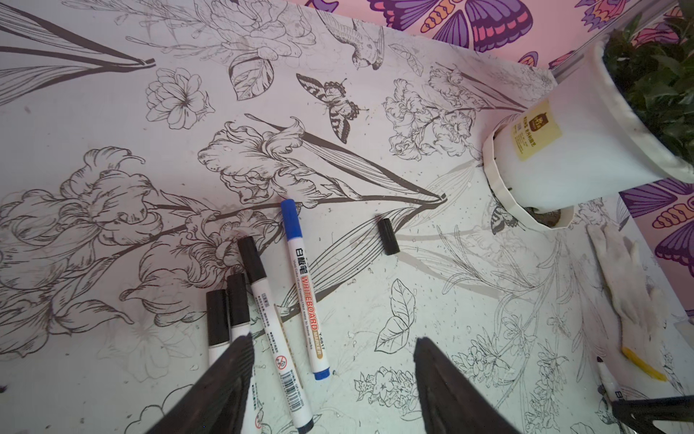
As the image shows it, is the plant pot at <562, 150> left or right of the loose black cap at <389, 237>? Right
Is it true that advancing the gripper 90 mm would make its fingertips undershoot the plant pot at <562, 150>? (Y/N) Y
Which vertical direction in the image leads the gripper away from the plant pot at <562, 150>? Down
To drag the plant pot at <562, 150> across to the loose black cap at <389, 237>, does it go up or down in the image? Down
